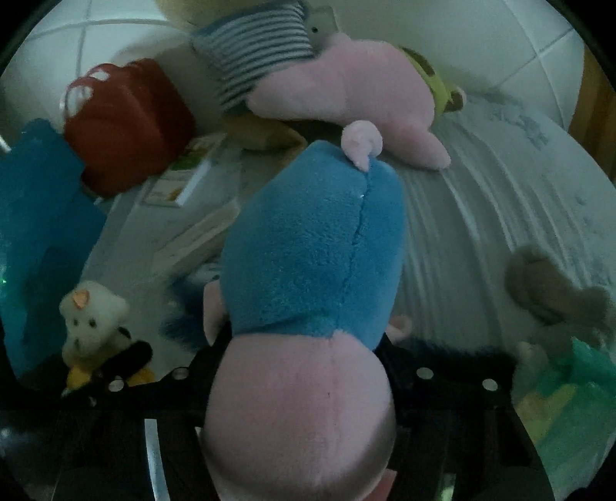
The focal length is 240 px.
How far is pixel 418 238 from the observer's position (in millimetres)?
190

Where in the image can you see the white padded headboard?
(481,42)

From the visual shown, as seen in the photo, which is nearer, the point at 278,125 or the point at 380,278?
the point at 380,278

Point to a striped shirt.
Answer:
[254, 50]

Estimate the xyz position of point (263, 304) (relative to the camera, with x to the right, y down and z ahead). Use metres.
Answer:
(-0.015, 0.016, 0.086)

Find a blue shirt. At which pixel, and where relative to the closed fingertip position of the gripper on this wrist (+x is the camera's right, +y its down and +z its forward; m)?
(312, 270), offset (0.002, -0.034, -0.042)

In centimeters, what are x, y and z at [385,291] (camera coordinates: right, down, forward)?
(3.4, 1.2, 9.4)

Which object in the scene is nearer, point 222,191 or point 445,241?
point 445,241

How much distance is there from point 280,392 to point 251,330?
30 mm

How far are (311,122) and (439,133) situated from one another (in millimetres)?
173

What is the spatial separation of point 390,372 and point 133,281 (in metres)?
0.335

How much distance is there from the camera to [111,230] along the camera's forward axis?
363 millimetres

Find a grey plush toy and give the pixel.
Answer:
(554, 289)

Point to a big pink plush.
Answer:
[347,85]

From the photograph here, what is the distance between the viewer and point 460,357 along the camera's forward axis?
0.448 ft

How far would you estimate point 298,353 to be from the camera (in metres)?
0.074

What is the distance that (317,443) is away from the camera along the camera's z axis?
0.053m

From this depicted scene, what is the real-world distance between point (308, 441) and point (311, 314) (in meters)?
0.043

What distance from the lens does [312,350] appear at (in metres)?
0.075

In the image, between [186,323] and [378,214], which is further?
[186,323]

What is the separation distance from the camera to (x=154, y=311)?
23.6 cm

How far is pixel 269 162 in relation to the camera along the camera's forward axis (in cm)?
29.1

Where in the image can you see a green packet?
[558,389]
